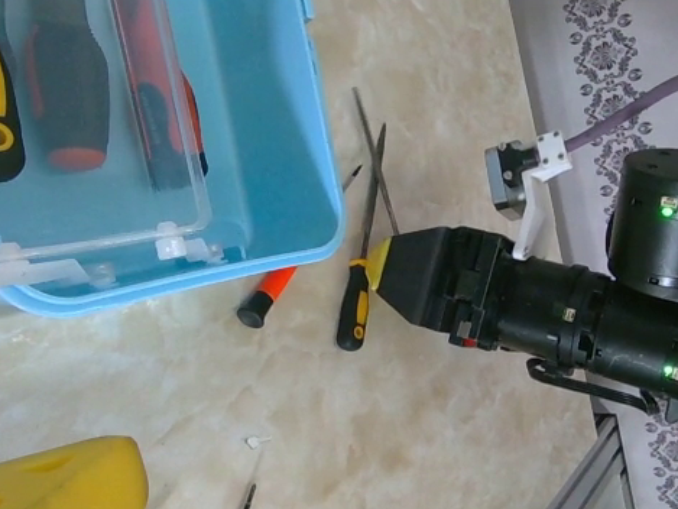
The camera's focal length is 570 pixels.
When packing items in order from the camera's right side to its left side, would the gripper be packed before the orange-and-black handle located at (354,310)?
yes
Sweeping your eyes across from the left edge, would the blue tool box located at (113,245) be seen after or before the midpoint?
before
